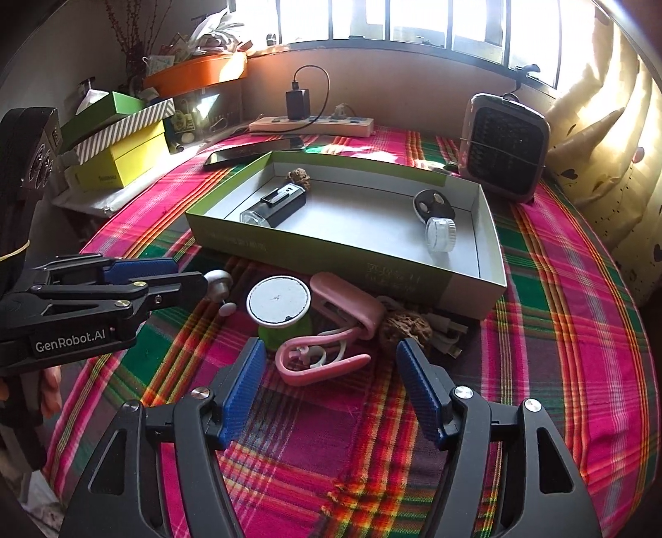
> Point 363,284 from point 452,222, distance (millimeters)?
approx. 88 mm
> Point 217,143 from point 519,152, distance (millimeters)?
approx. 546 mm
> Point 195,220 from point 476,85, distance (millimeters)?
approx. 598 mm
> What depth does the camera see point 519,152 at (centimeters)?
approx. 21.6 cm
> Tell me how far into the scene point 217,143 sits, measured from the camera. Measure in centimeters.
approx. 45.8 cm
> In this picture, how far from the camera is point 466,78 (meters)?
approx. 0.365 m
